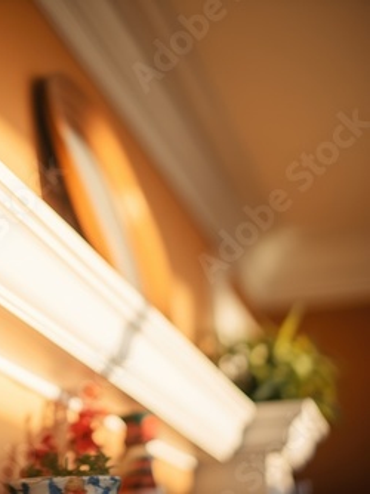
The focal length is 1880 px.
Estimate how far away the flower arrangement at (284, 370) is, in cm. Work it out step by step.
Edges: (278, 328), (334, 421)
Real size ≈ 20.5 cm
Size in pixels = √((334 − 278)² + (421 − 328)²) = 109 px
Depth = focal length × real size / size in pixels = 1880 × 20.5 / 109 = 353.6 cm
